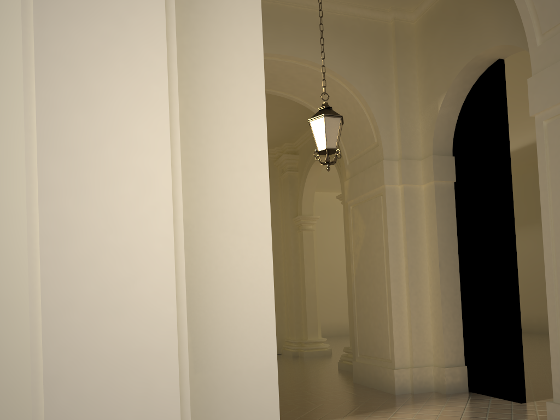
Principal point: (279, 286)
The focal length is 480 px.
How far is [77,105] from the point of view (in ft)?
6.77

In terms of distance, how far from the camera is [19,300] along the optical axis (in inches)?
140

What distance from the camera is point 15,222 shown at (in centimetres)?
357

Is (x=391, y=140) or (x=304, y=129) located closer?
(x=391, y=140)

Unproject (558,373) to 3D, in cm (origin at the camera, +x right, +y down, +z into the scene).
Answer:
(298, 93, 512)

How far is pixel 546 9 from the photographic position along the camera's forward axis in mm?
5036

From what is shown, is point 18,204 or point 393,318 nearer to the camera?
point 18,204

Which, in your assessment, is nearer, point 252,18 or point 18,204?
point 252,18

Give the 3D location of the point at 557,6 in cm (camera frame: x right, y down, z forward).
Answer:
(285, -288, 492)

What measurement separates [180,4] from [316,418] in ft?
17.6

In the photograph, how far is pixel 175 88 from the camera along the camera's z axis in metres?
2.24

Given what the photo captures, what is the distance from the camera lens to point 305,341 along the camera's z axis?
14.3 metres

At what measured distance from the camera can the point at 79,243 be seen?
80.3 inches

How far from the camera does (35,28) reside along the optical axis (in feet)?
6.64

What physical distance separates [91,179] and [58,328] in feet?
2.15

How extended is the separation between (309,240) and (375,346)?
6517 mm

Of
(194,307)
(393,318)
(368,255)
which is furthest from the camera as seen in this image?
(368,255)

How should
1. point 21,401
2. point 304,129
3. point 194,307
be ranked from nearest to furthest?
point 194,307 → point 21,401 → point 304,129

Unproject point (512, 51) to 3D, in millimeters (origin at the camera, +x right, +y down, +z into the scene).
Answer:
(3368, -3405, 6947)

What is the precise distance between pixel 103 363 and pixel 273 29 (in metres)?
7.22

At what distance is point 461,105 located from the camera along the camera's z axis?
7.96m

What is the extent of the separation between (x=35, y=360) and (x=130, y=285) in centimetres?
49

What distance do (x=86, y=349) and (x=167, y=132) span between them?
1.03 meters
